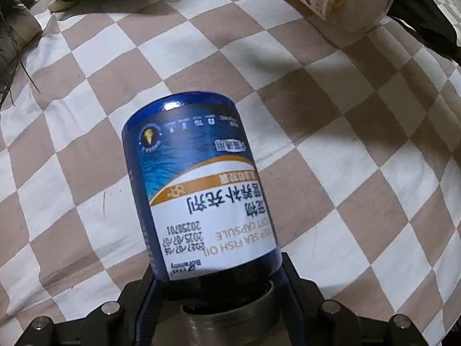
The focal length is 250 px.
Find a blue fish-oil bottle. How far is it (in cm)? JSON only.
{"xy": [208, 232], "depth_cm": 8.4}
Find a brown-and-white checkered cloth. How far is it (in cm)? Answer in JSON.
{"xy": [390, 155], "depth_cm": 12.6}
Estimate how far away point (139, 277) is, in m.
0.11
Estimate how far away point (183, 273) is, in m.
0.09
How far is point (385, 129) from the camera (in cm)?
12.9
